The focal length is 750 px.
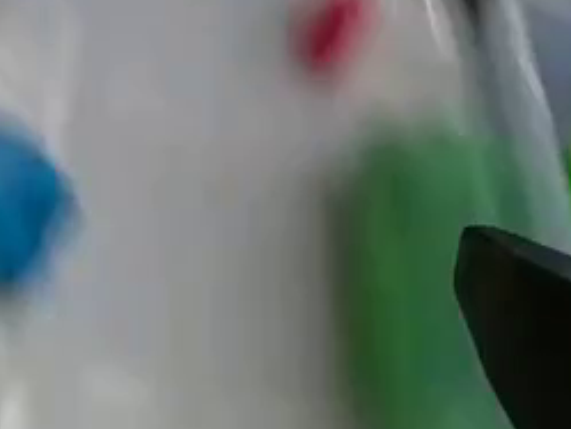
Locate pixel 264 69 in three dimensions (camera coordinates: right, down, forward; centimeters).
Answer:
(-1.4, -9.1, 47.0)

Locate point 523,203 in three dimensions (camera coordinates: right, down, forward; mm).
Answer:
(89, -5, 311)

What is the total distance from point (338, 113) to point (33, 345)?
0.847 ft

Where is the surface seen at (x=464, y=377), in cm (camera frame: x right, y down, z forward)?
(8.1, 7.6, 38.5)

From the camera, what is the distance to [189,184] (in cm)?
39.9

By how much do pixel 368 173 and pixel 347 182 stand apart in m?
0.05

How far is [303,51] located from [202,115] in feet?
0.34

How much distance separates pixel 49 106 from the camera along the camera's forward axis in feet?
1.20

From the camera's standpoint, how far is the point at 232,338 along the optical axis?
0.38 meters

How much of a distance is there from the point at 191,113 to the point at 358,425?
7.29 inches

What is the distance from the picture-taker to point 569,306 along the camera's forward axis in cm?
9.4

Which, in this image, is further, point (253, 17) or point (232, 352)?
point (253, 17)

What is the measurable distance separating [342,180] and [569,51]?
13.9 centimetres

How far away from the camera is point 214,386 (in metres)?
0.36

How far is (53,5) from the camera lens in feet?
1.29

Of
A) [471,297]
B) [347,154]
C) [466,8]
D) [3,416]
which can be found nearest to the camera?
[471,297]

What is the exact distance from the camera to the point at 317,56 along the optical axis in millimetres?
491

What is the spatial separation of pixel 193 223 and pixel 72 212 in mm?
68

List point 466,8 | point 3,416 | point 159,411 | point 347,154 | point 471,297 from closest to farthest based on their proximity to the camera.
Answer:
point 471,297 → point 3,416 → point 159,411 → point 347,154 → point 466,8

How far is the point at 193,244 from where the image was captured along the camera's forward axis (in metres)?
0.39

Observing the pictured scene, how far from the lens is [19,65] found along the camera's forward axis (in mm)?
364

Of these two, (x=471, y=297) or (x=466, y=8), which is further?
(x=466, y=8)

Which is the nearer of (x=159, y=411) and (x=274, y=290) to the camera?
(x=159, y=411)
